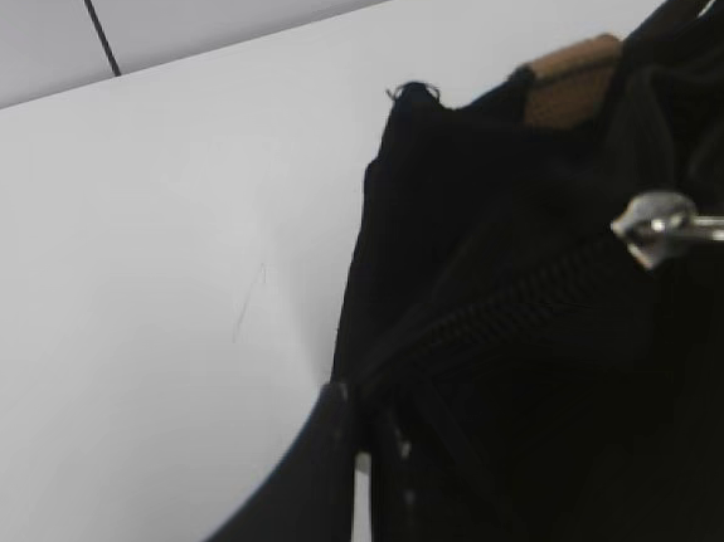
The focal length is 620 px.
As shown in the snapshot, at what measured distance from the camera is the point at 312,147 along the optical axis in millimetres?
421

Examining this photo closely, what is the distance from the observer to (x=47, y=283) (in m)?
0.36

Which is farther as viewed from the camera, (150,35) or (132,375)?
(150,35)

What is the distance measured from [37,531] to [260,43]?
1.230ft

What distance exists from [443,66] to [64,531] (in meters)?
0.38

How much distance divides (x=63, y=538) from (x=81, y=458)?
3.6cm

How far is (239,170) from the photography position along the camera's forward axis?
1.345ft

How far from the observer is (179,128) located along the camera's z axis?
0.44 meters

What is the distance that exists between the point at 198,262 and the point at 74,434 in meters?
0.11

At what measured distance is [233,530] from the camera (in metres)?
0.07

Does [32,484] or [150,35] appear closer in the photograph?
[32,484]

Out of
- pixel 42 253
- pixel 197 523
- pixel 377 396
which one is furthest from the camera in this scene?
pixel 42 253

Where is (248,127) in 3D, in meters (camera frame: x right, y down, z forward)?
(-0.080, -0.102, 0.436)

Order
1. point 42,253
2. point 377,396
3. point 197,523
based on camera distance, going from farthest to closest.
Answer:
point 42,253
point 197,523
point 377,396

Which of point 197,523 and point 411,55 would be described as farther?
point 411,55

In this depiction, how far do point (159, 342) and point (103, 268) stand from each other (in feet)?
0.23

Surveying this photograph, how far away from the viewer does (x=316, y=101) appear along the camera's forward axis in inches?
17.73

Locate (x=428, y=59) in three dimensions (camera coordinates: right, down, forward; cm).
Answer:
(5.1, -16.1, 47.2)

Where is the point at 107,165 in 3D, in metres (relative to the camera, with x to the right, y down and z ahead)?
(-0.172, -0.072, 0.419)

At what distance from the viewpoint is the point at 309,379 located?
1.034 feet

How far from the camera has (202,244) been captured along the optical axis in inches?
14.62

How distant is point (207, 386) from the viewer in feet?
1.03

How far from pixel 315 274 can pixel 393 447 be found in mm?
266
